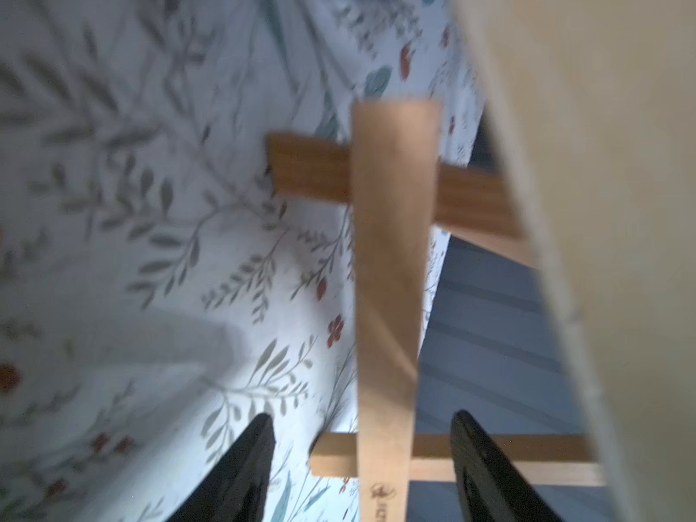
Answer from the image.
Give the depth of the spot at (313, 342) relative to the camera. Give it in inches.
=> Around 5.9 in.
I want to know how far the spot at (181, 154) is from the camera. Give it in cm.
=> It's about 7.9 cm away.
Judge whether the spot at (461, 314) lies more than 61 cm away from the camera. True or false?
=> false
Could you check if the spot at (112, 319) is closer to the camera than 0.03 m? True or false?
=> false
